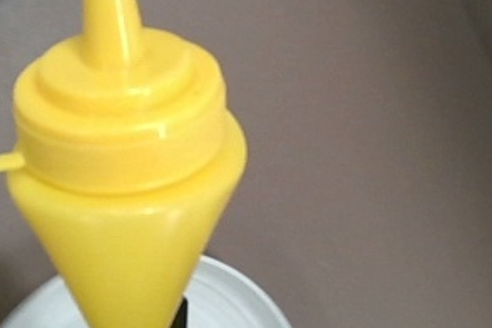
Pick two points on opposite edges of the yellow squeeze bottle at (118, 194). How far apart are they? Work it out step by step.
Real size: about 4.0 cm
Endpoints: (32, 227), (245, 148)
Apparent size = sqrt((245 - 32)^2 + (227 - 148)^2) = 227 px
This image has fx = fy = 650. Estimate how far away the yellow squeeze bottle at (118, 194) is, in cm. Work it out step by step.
Depth = focal length * real size / apparent size = 650 * 4.0 / 227 = 11.5 cm
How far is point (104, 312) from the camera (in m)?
0.12
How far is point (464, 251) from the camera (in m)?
0.47
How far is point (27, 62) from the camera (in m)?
0.37
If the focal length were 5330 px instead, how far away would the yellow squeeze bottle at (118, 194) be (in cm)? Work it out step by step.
Depth = focal length * real size / apparent size = 5330 * 4.0 / 227 = 93.9 cm
